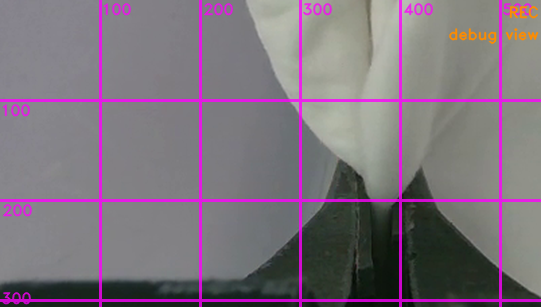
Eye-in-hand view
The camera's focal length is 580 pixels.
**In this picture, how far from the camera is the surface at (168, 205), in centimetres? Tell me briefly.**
Close to 50.5 cm.

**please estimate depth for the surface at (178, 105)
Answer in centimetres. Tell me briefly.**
About 49.8 cm.

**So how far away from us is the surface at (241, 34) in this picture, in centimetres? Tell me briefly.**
Approximately 52.5 cm.

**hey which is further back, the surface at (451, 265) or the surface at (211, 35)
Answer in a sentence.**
The surface at (211, 35) is farther.

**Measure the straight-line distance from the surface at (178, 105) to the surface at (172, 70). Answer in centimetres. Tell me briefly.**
Estimated: 2.9 cm.

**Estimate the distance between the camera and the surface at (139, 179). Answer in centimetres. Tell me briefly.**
Around 48.7 cm.

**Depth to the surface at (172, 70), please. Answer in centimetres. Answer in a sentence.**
I'd estimate 49.2 cm.

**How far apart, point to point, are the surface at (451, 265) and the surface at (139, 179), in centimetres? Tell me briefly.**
Roughly 42.6 cm.

